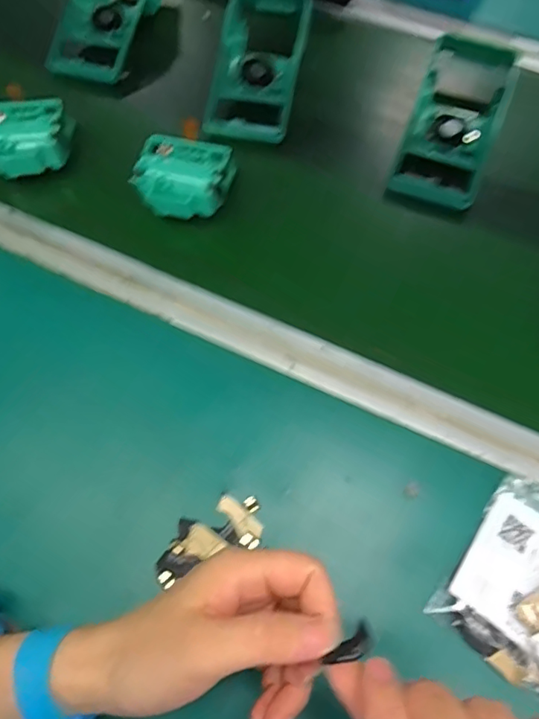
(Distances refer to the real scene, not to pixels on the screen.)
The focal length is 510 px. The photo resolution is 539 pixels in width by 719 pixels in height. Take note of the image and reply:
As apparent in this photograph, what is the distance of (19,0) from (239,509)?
848 mm

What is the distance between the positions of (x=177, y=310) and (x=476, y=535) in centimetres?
27.8

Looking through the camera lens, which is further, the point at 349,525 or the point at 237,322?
the point at 237,322

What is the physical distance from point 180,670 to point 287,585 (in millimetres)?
62

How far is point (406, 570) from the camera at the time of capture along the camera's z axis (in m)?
0.337

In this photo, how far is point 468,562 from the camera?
33.5cm

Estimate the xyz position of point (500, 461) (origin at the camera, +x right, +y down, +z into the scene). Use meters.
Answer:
(0.166, 0.073, 0.364)

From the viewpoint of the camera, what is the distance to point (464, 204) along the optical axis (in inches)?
17.93

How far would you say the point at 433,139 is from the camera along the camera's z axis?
1.562ft

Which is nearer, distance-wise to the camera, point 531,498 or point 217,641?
point 217,641

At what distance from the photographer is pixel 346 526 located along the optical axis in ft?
1.168

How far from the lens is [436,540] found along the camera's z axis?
34.4 cm

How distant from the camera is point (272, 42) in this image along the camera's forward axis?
0.567 metres

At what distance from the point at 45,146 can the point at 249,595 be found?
1.335ft

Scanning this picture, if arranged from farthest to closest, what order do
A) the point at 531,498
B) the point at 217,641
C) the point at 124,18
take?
1. the point at 124,18
2. the point at 531,498
3. the point at 217,641

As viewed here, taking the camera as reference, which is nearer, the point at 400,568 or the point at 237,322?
the point at 400,568

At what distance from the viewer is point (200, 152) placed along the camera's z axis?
1.449ft

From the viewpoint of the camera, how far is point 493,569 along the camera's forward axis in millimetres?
334

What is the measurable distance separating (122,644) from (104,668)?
0.038ft

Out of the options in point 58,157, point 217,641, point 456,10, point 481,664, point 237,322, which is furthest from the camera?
point 456,10

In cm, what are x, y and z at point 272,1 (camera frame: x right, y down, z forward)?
(0.3, -38.4, 54.3)

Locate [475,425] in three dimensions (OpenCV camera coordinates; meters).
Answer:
(0.153, 0.049, 0.377)

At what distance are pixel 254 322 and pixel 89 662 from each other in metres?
0.257
